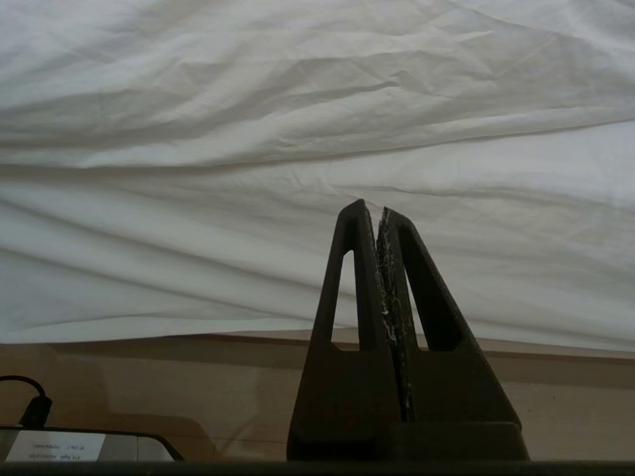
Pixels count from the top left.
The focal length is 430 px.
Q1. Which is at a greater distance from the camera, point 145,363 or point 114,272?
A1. Point 145,363

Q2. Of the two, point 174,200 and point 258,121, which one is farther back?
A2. Point 174,200

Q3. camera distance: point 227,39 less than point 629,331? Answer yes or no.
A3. Yes

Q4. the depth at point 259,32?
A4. 28.1 centimeters

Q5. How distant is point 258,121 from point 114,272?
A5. 23.9 centimeters

